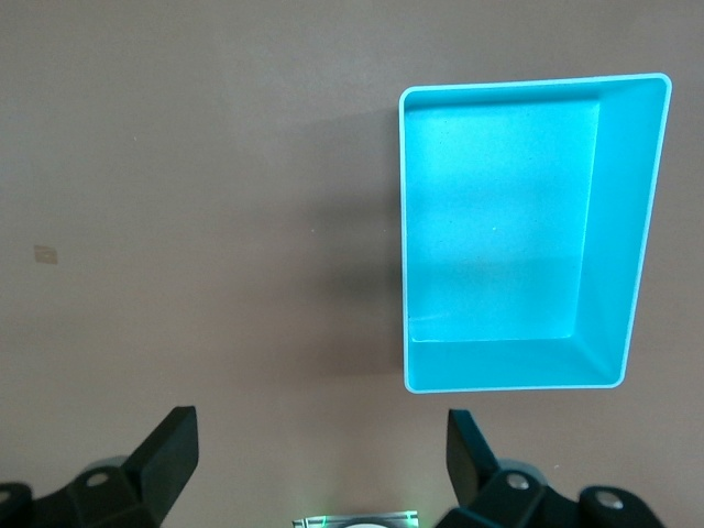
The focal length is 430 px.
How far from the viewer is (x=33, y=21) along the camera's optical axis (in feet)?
1.537

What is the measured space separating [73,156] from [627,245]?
63.8 centimetres

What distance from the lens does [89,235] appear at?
54.0cm

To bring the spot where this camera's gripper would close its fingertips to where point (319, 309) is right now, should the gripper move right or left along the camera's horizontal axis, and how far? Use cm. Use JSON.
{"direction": "left", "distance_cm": 3.5}

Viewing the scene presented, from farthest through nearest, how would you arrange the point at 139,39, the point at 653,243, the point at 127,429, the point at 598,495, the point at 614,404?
the point at 127,429 → the point at 614,404 → the point at 653,243 → the point at 139,39 → the point at 598,495

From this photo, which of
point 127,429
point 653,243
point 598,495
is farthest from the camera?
point 127,429

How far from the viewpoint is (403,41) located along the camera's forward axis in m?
0.462

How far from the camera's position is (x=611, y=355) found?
474 mm

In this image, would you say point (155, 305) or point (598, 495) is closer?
point (598, 495)

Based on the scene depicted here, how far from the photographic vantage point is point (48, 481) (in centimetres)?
66.2

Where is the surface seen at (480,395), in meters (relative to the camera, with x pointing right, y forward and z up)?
(0.174, 0.590, -0.180)

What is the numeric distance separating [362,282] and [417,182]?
0.142 metres

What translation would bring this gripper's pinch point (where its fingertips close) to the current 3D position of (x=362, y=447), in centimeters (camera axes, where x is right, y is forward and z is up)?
(2.2, 45.8, -20.6)

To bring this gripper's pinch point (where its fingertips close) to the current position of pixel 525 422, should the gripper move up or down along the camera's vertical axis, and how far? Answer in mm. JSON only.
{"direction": "down", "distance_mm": 164}

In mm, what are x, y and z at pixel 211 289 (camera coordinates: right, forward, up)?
(-187, 556, -31)

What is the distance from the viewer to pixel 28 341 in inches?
23.17

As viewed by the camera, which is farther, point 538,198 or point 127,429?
point 127,429

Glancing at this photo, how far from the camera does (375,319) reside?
1.838 ft

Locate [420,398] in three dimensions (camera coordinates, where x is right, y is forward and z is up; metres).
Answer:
(0.092, 0.595, -0.186)

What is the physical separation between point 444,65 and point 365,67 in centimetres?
8.8

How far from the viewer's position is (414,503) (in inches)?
25.64

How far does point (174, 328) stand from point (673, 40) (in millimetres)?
682

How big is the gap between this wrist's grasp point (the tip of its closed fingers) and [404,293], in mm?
301

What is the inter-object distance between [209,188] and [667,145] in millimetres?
539

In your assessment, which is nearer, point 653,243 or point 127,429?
point 653,243

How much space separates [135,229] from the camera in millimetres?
535

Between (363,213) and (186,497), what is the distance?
1.733 feet
